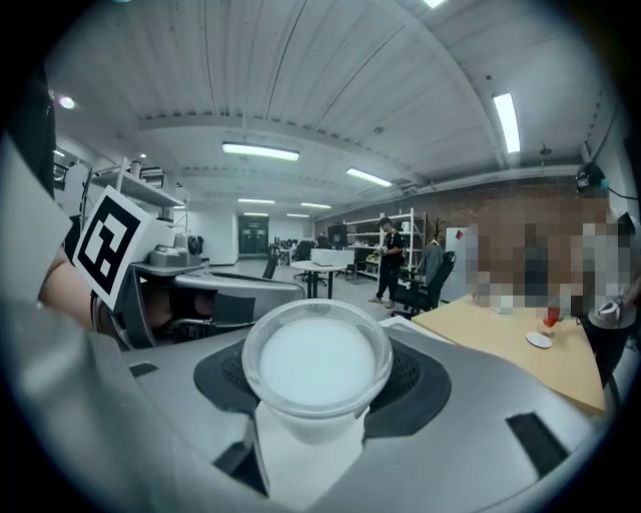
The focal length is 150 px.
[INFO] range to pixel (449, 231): 2.41m.
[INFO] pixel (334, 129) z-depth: 1.92m.
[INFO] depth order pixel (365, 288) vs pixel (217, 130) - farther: Pixel (365, 288).
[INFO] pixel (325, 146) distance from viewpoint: 2.11m.
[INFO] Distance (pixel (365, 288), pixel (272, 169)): 3.70m.
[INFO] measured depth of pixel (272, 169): 3.32m.
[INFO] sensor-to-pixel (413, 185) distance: 3.29m.
